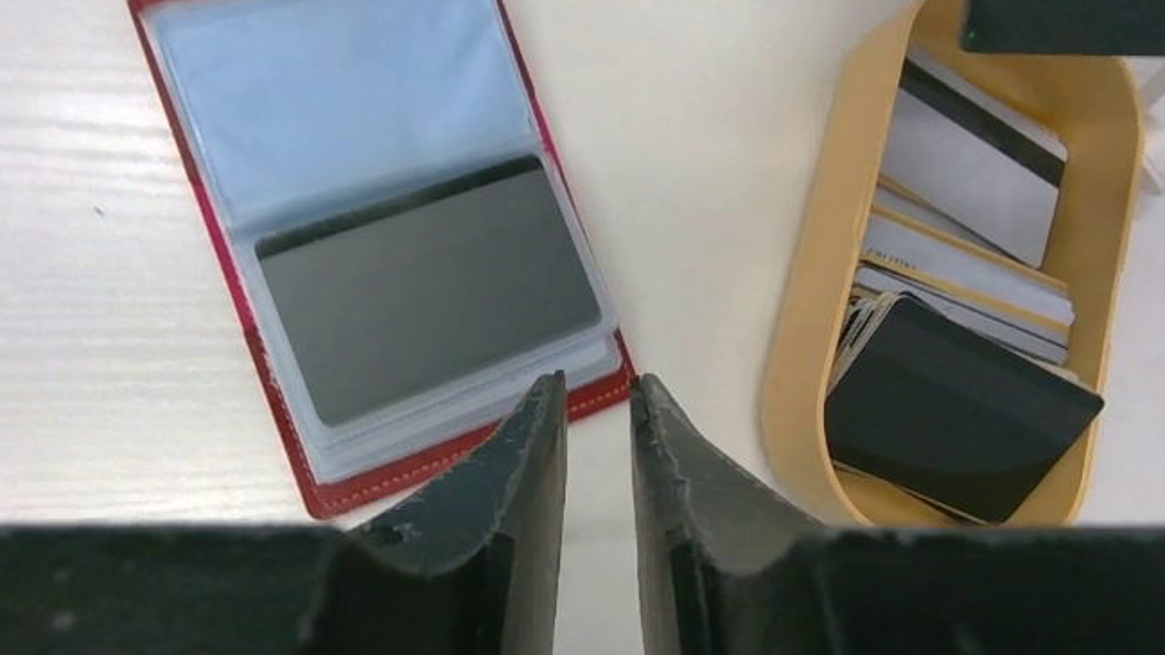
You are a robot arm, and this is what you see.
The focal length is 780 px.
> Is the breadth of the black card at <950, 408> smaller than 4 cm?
No.
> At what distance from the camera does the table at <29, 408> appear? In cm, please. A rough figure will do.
Around 20 cm.
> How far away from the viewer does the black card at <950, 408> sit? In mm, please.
Around 233 mm.
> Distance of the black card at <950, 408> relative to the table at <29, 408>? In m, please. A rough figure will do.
Around 0.26 m.
